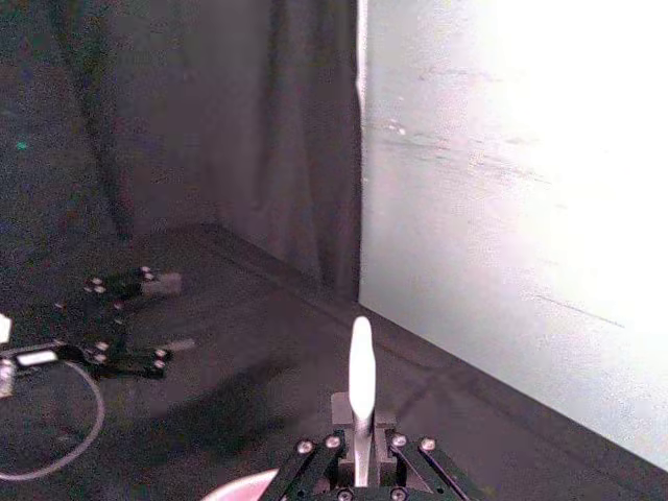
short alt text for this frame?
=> Wrist view of gripper with slender white object
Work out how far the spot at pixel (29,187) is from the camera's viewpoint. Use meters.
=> It's roughly 0.649m from the lens.
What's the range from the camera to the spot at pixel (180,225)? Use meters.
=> Somewhere near 0.832m.
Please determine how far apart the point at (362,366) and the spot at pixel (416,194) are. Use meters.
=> ~0.695m
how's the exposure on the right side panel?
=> Blown out toward the upper right
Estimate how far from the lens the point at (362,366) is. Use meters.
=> 0.151m from the camera.
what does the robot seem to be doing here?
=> Holding a utensil-like item upright
